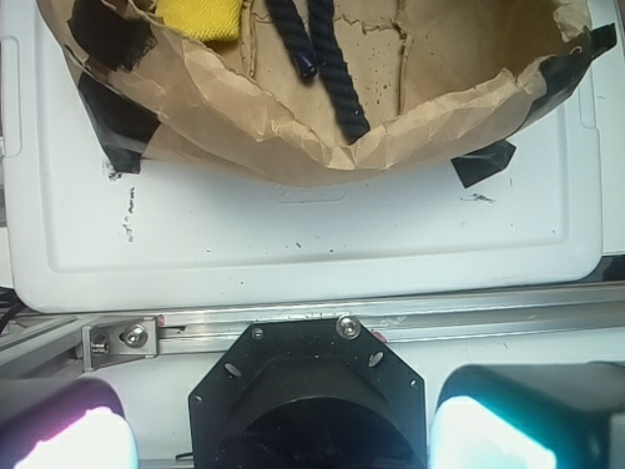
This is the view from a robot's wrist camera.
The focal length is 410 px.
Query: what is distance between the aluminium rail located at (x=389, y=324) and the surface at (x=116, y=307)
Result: About 17.8 centimetres apart.
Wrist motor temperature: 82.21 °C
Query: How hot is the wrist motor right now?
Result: The wrist motor is at 82.21 °C.
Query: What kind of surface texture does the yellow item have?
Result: It has a woven, fabric-like texture.
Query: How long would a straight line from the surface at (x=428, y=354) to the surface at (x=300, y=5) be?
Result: Around 25.1 centimetres.
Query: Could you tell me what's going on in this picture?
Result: An open brown paper bag with black tape on it sits on a white plastic surface, with a metal rail and black robot gripper parts with glowing lights in front of it.
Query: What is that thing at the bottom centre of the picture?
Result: It's a black angular plate with screws and a rounded housing, apparently part of the robot's gripper.
